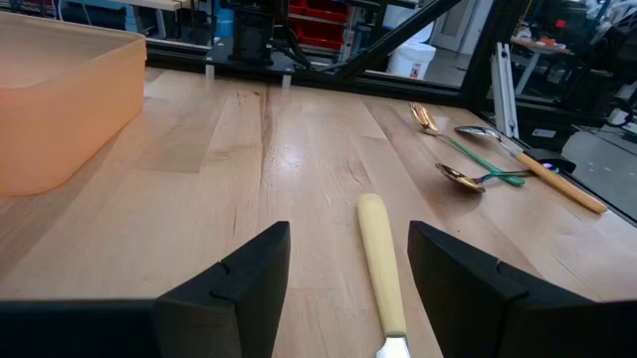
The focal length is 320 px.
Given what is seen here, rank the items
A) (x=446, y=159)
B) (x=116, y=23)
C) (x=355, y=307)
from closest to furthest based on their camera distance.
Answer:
1. (x=355, y=307)
2. (x=446, y=159)
3. (x=116, y=23)

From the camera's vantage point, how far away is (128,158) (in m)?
0.242

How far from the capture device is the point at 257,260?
7.6 cm

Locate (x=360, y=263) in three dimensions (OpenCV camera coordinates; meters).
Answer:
(0.023, 0.048, 0.191)

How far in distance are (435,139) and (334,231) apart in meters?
0.232

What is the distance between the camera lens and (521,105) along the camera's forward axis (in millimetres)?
535

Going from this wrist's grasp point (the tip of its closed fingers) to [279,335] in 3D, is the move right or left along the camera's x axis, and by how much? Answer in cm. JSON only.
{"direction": "left", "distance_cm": 2.9}

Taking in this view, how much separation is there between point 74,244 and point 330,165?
7.46 inches

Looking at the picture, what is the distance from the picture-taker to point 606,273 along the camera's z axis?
0.222m

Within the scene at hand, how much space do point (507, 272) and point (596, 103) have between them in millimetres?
679

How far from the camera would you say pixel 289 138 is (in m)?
0.320

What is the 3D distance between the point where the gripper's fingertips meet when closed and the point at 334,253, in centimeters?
8.8

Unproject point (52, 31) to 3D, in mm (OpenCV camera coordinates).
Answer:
(-246, -138, 292)

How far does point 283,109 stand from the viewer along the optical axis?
0.384 metres

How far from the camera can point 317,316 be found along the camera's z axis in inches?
6.10

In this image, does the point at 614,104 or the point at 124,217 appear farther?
the point at 614,104

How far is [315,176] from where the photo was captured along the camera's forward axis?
266 mm

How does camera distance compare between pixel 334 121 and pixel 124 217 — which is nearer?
pixel 124 217

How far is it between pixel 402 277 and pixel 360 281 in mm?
26

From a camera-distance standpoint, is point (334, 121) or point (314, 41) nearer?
point (334, 121)

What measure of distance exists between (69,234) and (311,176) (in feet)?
0.529

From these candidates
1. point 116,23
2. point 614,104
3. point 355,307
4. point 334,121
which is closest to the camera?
point 355,307

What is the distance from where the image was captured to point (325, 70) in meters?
0.481

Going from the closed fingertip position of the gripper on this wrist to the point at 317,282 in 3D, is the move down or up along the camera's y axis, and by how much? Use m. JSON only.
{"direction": "down", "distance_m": 0.035}

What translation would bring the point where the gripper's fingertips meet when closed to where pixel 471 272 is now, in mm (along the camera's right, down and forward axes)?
(22, 1, -41)

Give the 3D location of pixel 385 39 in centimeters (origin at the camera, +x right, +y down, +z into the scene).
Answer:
(9.5, -21.0, 47.3)

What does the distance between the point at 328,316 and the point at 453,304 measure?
0.091 metres
